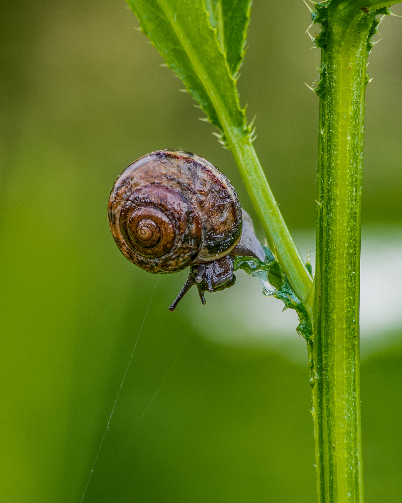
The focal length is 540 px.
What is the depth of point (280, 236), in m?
0.06
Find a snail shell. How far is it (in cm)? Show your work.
Position in the image: (180, 221)
Opposite edges: (123, 172), (263, 260)
Apparent span = √((263 − 123)² + (260 − 172)²) = 165 px
Real span ≈ 2.3 cm
Distance from the camera = focal length × real span ÷ apparent span = 540 × 2.3 ÷ 165 = 7.5 cm
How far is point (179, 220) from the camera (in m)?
0.07
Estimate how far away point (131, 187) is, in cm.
7.6
